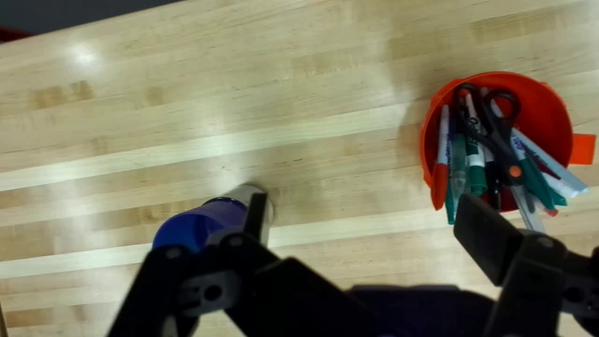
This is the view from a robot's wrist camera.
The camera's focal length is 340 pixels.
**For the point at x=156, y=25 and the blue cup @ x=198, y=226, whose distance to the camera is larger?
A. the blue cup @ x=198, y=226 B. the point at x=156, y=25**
B

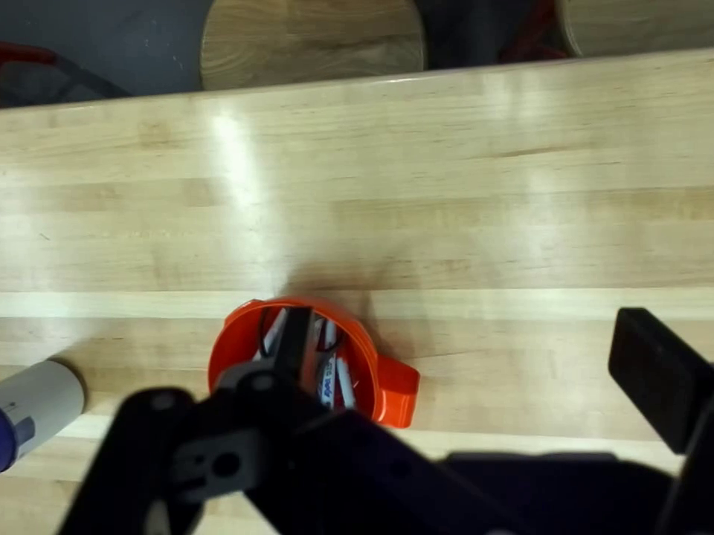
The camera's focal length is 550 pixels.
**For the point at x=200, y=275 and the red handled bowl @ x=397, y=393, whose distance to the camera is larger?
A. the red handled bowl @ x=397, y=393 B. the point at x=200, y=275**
B

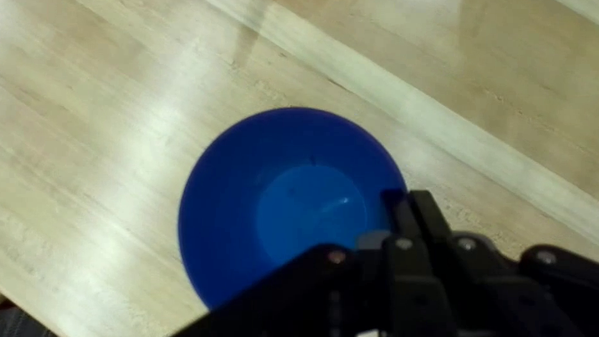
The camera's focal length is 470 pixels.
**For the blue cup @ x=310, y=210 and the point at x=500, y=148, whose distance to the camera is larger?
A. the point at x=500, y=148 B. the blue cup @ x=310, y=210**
A

